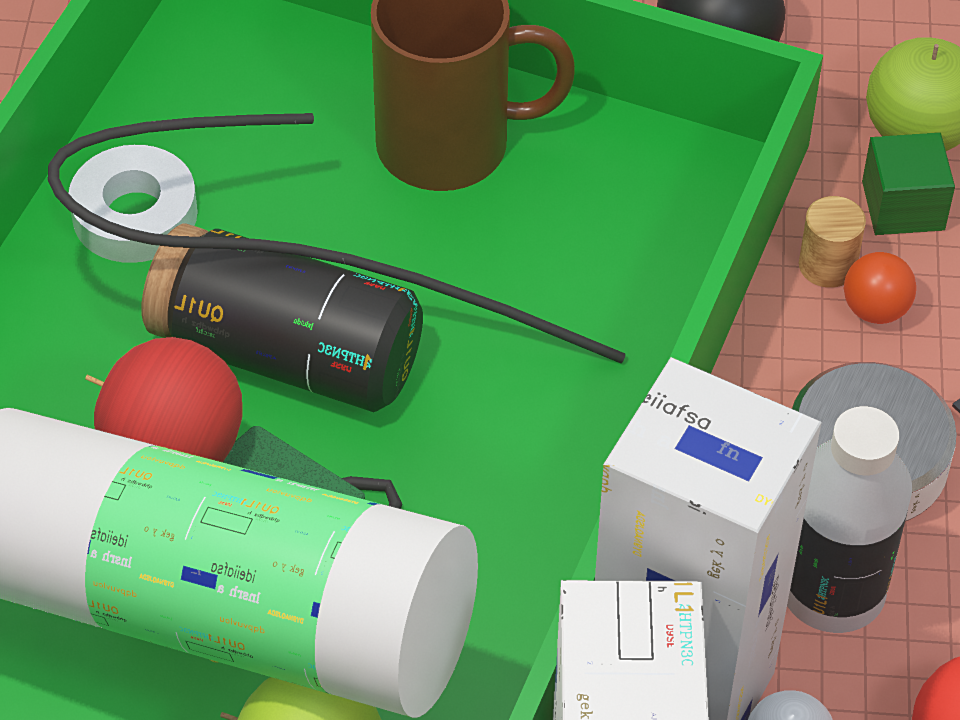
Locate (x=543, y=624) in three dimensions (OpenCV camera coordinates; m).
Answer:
(0.032, 0.131, 1.312)

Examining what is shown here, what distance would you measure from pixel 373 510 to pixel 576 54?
42.2 cm

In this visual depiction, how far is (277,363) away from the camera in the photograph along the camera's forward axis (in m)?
1.360

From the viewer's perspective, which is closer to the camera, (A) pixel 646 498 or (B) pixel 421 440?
(A) pixel 646 498

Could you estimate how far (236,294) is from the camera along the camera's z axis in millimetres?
1357

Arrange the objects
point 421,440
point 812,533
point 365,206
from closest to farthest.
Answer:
point 812,533 → point 421,440 → point 365,206

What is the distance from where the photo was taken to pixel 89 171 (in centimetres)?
146.3

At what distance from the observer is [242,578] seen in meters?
1.162

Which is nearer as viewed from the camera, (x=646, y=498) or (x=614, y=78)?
(x=646, y=498)

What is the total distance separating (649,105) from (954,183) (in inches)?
7.02

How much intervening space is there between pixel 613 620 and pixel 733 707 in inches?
4.90

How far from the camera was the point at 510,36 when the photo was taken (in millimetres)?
1431

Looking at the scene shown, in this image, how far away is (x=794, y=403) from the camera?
1359 mm

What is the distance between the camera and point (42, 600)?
1213mm

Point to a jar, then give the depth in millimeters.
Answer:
(287, 318), 1350 millimeters

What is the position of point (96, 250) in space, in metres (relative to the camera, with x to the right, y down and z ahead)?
(-0.210, -0.060, 1.449)

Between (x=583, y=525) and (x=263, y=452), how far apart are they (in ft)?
0.547

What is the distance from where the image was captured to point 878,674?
1.300 m

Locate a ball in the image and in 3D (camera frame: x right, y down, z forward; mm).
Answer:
[880, 287], at (212, -38, 1401)
